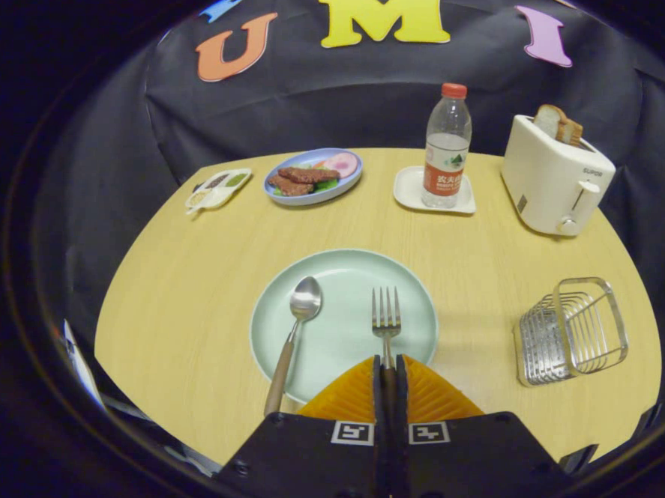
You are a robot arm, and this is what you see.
(1) depth of the spot at pixel (240, 243)
A. 1146 millimeters
B. 403 millimeters
C. 680 millimeters
D. 239 millimeters
Solution: B
(2) Find which of the spoon seen at (295, 332) and the pale green plate seen at (344, 279) lies farther from the camera.
A. the spoon
B. the pale green plate
Solution: B
(3) The spot at pixel (193, 198) is how far from the camera?
A. 538 millimeters
B. 337 millimeters
Solution: A
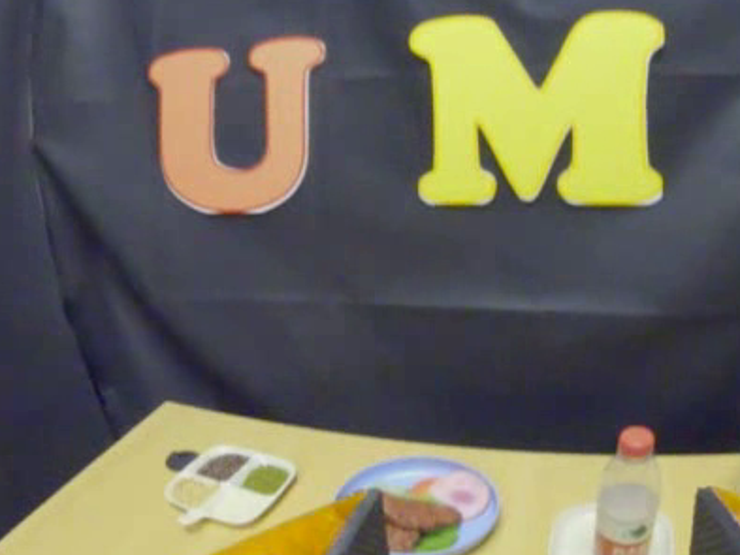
(4) depth of the white divided dish seen at (232, 482)
A. 1473 millimeters
B. 2786 millimeters
C. 779 millimeters
Solution: C
(5) Find which of the white square coaster seen at (577, 552) and the spot at pixel (665, 324) lies farther from the camera.
A. the white square coaster seen at (577, 552)
B. the spot at pixel (665, 324)
Solution: B
(6) The spot at pixel (36, 113) is how far from the camera?
A. 2089 millimeters
B. 1058 millimeters
Solution: B
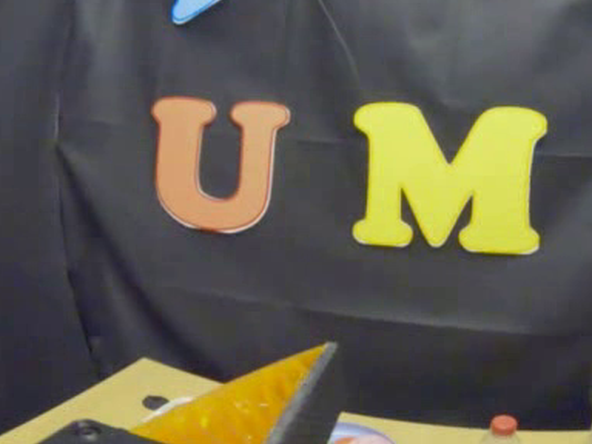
(7) depth of the spot at pixel (450, 245)
A. 591 millimeters
B. 890 millimeters
Solution: B
(8) The spot at pixel (153, 131) is how far from the camera?
A. 1136 millimeters
B. 766 millimeters
Solution: A
